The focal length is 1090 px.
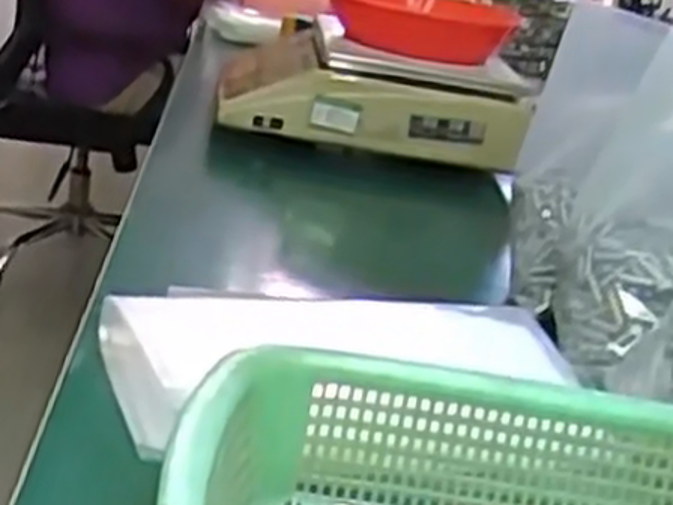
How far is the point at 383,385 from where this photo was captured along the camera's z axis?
0.49 m

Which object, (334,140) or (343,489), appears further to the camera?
(334,140)

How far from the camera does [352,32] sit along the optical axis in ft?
3.87

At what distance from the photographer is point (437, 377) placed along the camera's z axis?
1.633ft

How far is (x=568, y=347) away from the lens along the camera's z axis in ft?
2.35

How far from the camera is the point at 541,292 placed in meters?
0.81

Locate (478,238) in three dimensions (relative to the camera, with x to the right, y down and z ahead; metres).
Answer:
(0.146, -0.015, 1.126)

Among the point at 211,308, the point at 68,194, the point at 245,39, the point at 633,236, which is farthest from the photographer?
the point at 68,194

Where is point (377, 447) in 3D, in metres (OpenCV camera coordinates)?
(0.019, 0.089, 0.500)

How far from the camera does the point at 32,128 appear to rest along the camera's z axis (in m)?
2.65

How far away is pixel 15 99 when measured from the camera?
254.8cm

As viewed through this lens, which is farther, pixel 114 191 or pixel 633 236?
pixel 114 191

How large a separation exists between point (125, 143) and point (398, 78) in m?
1.66

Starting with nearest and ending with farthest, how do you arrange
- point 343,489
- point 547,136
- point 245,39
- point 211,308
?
point 343,489
point 211,308
point 547,136
point 245,39

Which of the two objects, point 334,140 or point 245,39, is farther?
point 245,39

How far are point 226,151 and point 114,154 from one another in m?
1.65

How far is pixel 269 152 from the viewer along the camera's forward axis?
1.14m

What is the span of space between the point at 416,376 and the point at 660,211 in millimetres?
287

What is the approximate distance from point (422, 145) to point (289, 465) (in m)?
0.69

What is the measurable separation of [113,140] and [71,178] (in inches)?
7.88

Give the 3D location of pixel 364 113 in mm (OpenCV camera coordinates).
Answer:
(28, -142, 1112)

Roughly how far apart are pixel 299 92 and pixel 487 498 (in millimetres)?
664

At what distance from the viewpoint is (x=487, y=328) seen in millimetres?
693
